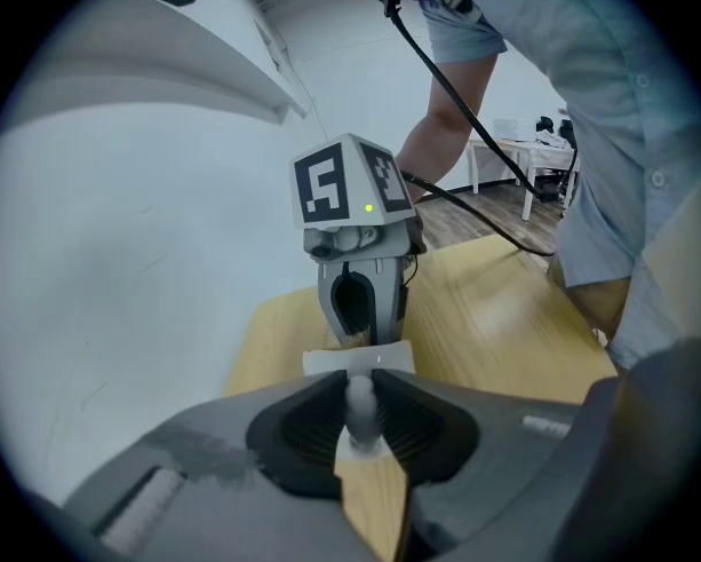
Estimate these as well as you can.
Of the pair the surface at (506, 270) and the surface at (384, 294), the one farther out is the surface at (506, 270).
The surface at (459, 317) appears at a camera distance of two hundred eighteen millimetres.
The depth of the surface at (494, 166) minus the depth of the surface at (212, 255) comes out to one thousand three hundred twenty-six millimetres.
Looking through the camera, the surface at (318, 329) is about two hundred ninety-eight millimetres away.
